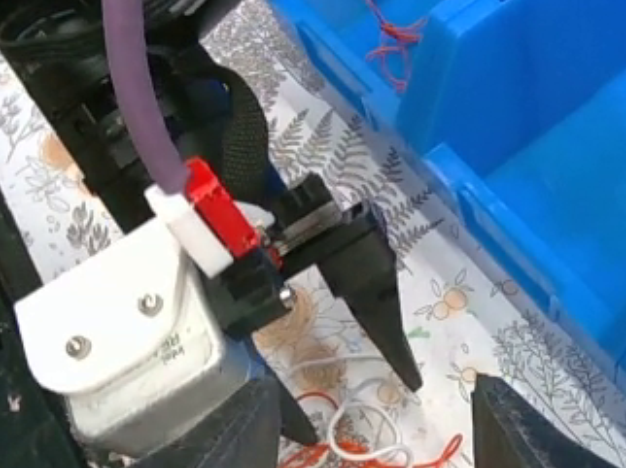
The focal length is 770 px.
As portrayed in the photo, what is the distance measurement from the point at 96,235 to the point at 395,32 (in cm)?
22.6

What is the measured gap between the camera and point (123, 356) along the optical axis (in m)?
0.176

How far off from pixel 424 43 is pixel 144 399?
9.31 inches

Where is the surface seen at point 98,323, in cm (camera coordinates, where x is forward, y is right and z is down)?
(18.1, -4.9, 2.1)

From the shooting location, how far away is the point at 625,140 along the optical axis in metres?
0.410

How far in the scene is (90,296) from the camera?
0.606ft

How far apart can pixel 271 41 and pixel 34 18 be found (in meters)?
0.302

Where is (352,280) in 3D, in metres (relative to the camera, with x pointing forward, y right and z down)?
(0.239, 0.013, 0.015)

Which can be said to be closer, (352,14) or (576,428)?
(576,428)

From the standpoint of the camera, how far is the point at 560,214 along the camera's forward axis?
1.318 feet

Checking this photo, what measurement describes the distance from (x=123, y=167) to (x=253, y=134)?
4.4 centimetres

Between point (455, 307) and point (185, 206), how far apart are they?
24.5 centimetres

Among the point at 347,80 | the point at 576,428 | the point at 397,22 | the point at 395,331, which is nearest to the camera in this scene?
the point at 395,331

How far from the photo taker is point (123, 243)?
18.9 cm

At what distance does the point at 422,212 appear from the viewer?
1.414 feet

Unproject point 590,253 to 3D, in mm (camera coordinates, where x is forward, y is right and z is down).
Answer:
(386, 144, 10)

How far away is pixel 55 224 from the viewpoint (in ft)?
1.677

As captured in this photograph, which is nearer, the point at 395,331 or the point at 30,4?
the point at 30,4

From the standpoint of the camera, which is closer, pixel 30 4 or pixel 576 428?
pixel 30 4

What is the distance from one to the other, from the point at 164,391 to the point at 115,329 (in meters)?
0.018

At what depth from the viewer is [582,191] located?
404mm

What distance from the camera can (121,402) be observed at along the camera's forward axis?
17.7 cm

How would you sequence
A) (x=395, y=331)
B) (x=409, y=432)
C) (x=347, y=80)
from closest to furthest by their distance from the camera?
1. (x=395, y=331)
2. (x=409, y=432)
3. (x=347, y=80)
